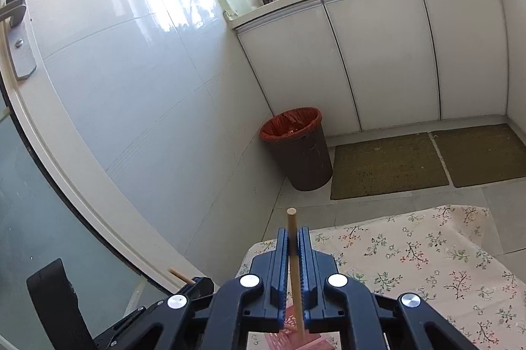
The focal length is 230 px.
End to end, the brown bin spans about 14.4 inches.
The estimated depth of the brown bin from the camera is 33.2 inches.
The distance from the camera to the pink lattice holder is 11.3 inches.
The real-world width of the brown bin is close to 8.9 inches.
